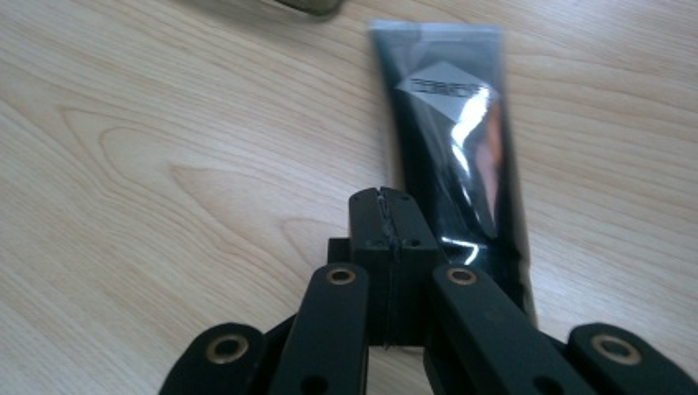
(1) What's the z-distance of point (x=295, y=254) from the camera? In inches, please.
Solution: 5.4 inches
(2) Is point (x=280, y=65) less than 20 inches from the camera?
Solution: Yes
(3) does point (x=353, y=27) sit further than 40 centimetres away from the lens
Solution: No
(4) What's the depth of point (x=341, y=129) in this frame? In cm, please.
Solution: 15.6 centimetres
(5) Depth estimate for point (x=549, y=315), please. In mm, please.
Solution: 123 millimetres
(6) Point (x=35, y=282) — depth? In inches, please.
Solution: 5.5 inches
